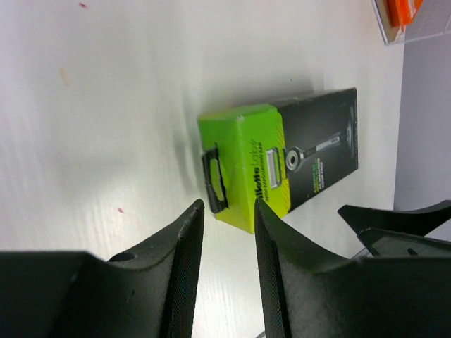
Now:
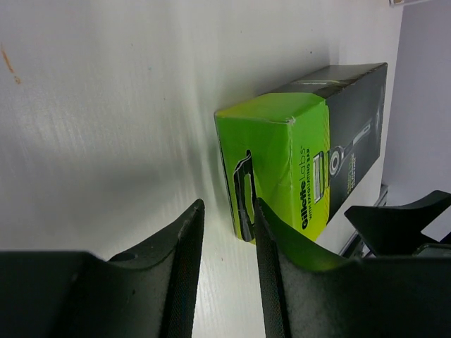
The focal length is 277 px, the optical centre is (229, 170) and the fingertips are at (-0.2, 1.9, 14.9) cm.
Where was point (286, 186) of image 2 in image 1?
[239, 168]
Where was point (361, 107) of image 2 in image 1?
[325, 121]
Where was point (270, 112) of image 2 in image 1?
[232, 114]
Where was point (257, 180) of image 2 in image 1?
[222, 165]
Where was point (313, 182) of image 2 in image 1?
[268, 170]
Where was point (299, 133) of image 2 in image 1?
[249, 128]
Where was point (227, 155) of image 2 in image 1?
[204, 148]
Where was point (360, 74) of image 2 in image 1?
[322, 95]
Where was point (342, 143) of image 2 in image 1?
[300, 145]
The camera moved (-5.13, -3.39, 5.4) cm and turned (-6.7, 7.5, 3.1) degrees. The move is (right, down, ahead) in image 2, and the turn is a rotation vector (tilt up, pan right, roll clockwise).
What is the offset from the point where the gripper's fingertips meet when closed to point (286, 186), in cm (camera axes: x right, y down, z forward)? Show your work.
Match in image 1: (239, 168)
Lens distortion: small
Corrected for the turn = (239, 168) rotated by (6.7, -7.5, -3.1) degrees = (202, 136)
Shift in x = 202 − 286 = -84 px
Pixels from centre = 202 − 229 = -27 px
Depth = (focal length × move right − pixels from centre × move ahead) ÷ shift = (277 × (-5.13) − (-27) × 5.4) ÷ (-84) = (-1421.01 − (-145.8)) ÷ (-84) = -1275.21 ÷ (-84) = 15.2 cm
Right of the camera = (x − centre x) × depth ÷ focal length = (286 − 229) × 15.2 ÷ 277 = 3.1 cm
Down from the camera = (y − centre y) × depth ÷ focal length = (186 − 170) × 15.2 ÷ 277 = 0.9 cm
From the fingertips = (right, down, depth) − fingertips = (3.1, 0.9, 15.2) − (-0.2, 1.9, 14.9) = (3.3, -1.0, 0.3) cm
Between the fingers? maybe
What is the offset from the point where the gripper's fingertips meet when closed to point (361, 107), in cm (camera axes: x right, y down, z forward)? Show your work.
Match in image 1: (325, 121)
Lens distortion: small
Corrected for the turn = (325, 121) rotated by (6.7, -7.5, -3.1) degrees = (284, 85)
Shift in x = 284 − 361 = -77 px
Pixels from centre = 284 − 229 = 55 px
Depth = (focal length × move right − pixels from centre × move ahead) ÷ shift = (277 × (-5.13) − 55 × 5.4) ÷ (-77) = (-1421.01 − 297) ÷ (-77) = -1718.01 ÷ (-77) = 22.3 cm
Right of the camera ≈ 10.8 cm
Down from the camera ≈ -5.1 cm
From the fingertips = (right, down, depth) − fingertips = (10.8, -5.1, 22.3) − (-0.2, 1.9, 14.9) = (11.0, -7.0, 7.4) cm
Between the fingers? no
